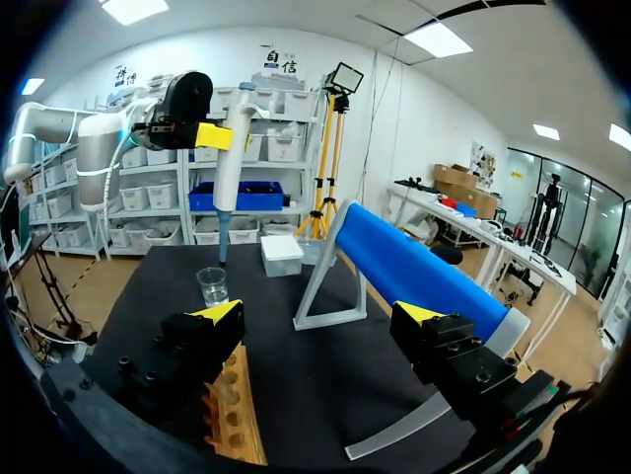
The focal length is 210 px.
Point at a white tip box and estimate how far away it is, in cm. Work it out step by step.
Position in the image: (283, 255)
Opposite edges: (262, 257), (303, 253)
Size in pixels = sqrt((303 - 262)^2 + (257 - 253)^2) = 41 px
Physical size ≈ 11.1 cm
Distance = focal length * physical size / size in pixels = 210 * 11.1 / 41 = 56.9 cm
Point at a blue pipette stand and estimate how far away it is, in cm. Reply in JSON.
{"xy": [414, 272], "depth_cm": 18.1}
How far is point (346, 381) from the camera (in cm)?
28.7
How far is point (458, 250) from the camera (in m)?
1.29
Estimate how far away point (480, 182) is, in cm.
331.1
